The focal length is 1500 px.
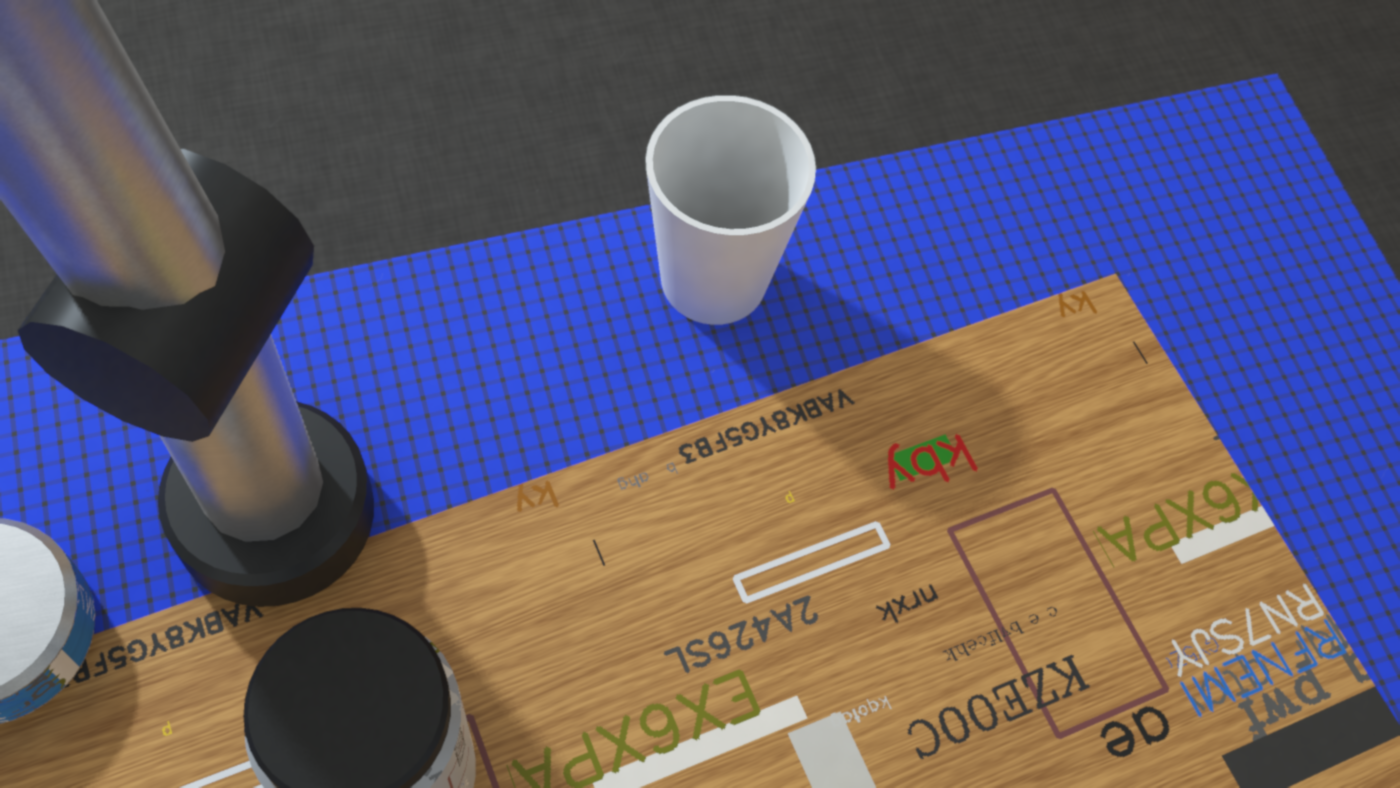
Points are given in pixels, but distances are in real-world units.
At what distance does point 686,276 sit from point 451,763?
0.264 metres

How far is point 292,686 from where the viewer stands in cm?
54.4

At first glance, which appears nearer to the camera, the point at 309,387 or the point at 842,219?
the point at 309,387

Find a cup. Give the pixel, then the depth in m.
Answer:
(726,188), 0.750 m

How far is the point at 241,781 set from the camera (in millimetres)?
639

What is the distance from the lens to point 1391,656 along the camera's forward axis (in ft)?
2.308

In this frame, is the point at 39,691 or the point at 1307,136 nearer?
the point at 39,691

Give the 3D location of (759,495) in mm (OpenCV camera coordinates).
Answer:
(29, 49, 717)

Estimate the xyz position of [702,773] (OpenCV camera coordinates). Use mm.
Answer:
(1, 166, 654)

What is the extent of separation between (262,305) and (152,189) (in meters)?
0.072

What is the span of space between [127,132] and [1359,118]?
5.242 ft

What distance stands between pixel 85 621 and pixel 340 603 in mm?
108

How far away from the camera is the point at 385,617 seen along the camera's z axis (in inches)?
21.99

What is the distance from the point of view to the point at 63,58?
39.7 cm

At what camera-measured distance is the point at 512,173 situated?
5.239 ft

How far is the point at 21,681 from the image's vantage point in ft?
2.032

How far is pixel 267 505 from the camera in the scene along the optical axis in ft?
2.047

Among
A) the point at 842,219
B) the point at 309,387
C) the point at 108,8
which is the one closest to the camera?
the point at 309,387
